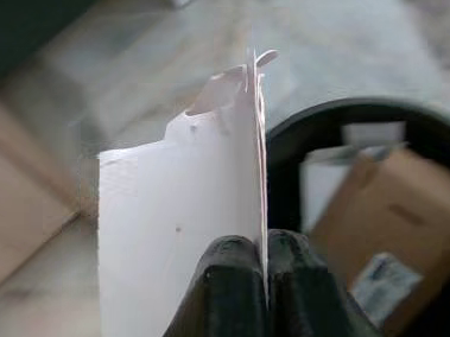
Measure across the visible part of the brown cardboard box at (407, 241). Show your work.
Real size: about 15.3 cm
Edges: (342, 184), (448, 278)
Size in pixels = sqrt((448 - 342)^2 + (278 - 184)^2) = 142 px
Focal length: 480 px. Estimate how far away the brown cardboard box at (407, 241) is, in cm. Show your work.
Depth = focal length * real size / size in pixels = 480 * 15.3 / 142 = 51.7 cm
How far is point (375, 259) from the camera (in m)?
0.548
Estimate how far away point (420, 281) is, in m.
0.528
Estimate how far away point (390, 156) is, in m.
0.507
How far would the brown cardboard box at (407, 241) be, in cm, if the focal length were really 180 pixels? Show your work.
Depth = focal length * real size / size in pixels = 180 * 15.3 / 142 = 19.4 cm
